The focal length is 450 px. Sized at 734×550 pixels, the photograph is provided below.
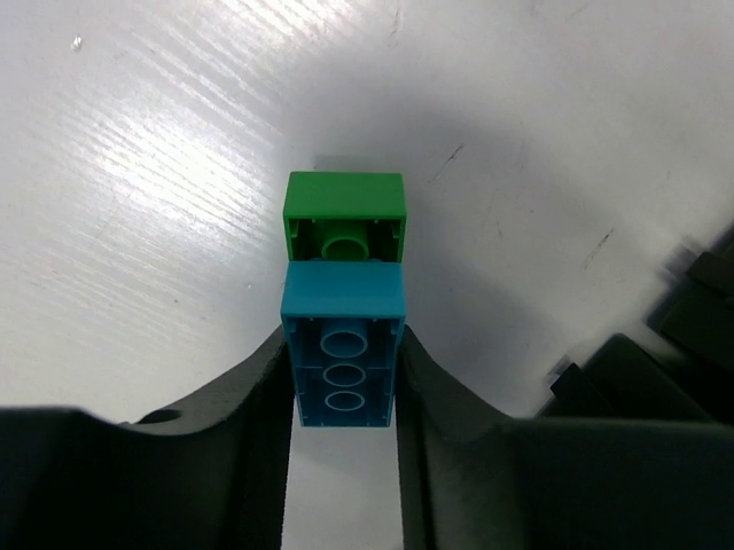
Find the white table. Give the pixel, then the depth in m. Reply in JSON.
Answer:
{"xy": [172, 138], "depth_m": 0.134}

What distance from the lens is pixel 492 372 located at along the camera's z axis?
0.177 meters

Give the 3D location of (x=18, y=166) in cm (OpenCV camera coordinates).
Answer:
(-10.5, -3.4, 13.4)

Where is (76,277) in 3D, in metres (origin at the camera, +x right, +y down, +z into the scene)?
(-0.097, 0.000, 0.149)

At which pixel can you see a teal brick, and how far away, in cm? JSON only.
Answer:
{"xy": [344, 359], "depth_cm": 12.5}

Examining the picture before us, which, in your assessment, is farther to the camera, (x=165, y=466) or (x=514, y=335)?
(x=514, y=335)

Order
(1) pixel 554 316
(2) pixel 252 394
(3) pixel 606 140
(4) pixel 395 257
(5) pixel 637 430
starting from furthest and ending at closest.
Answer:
(1) pixel 554 316
(3) pixel 606 140
(4) pixel 395 257
(2) pixel 252 394
(5) pixel 637 430

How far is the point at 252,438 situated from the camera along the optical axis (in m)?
0.080

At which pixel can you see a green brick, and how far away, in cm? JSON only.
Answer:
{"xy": [344, 212], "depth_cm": 11.0}

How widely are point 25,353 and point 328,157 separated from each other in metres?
0.130

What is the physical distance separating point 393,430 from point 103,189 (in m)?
0.138

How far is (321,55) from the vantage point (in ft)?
0.417

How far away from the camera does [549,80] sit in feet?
0.440

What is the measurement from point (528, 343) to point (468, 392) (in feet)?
0.297

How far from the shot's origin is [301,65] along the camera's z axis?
0.420ft

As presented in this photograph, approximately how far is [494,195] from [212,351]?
0.114m

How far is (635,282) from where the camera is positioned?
164 millimetres

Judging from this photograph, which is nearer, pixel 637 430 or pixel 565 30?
pixel 637 430

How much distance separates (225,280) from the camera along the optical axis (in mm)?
153

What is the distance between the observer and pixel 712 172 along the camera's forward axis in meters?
0.149
